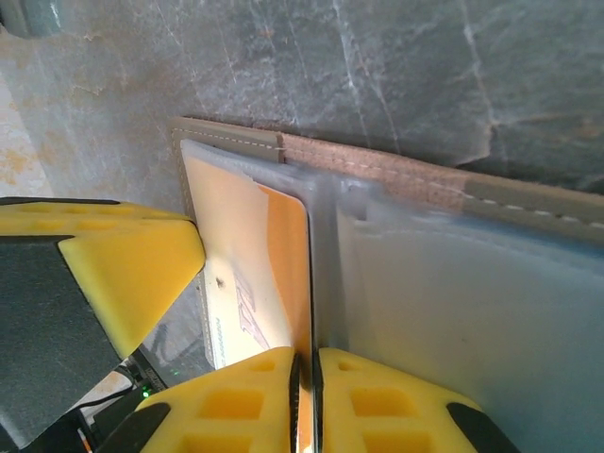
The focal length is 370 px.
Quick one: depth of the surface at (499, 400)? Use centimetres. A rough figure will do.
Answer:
6
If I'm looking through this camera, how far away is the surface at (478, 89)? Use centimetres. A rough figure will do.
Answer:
5
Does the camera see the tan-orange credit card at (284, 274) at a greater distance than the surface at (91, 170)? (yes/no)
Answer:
no
